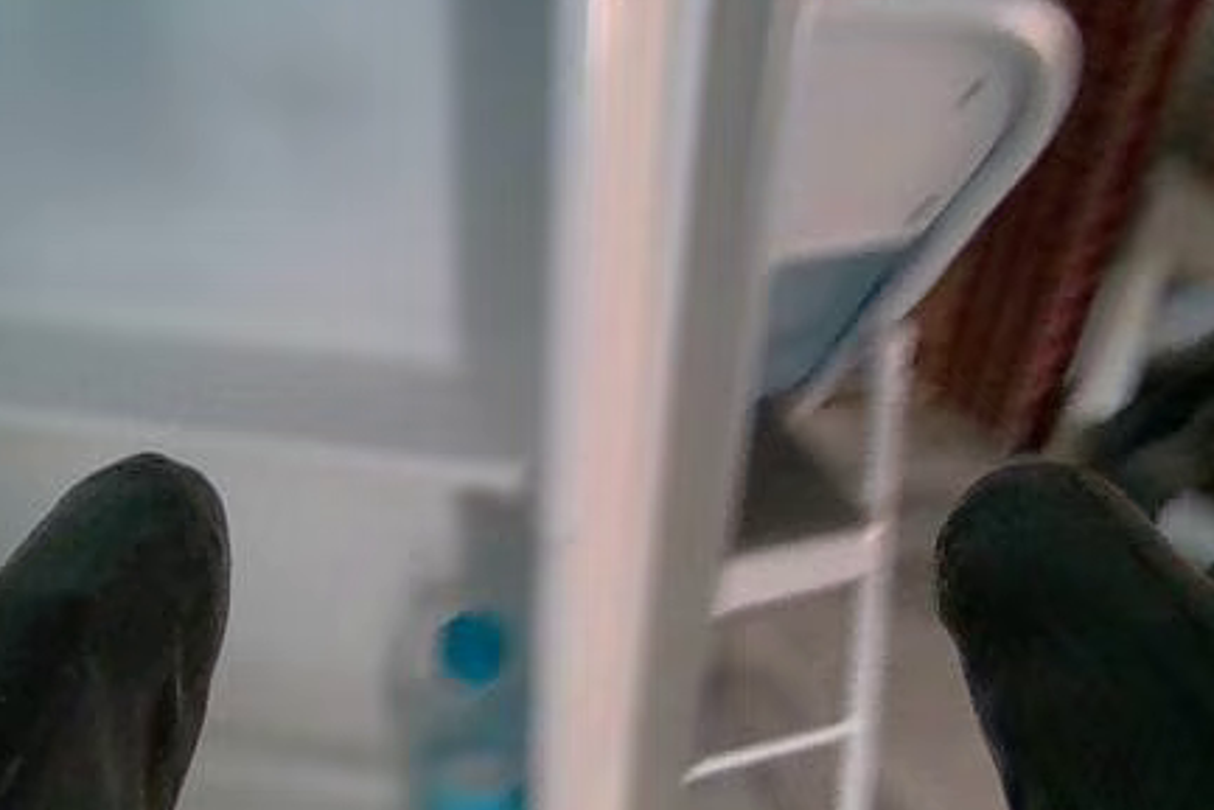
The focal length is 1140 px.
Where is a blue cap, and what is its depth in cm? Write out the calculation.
Location: (472, 640)
Opposite edges: (473, 612), (473, 685)
Apparent size = 685 - 612 = 73 px
Actual size ≈ 3.0 cm
Depth = focal length * actual size / apparent size = 1140 * 3.0 / 73 = 46.8 cm
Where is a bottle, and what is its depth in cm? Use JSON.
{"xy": [483, 766], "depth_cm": 47.4}
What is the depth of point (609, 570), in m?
0.39
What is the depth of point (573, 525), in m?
0.36
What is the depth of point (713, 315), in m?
0.37
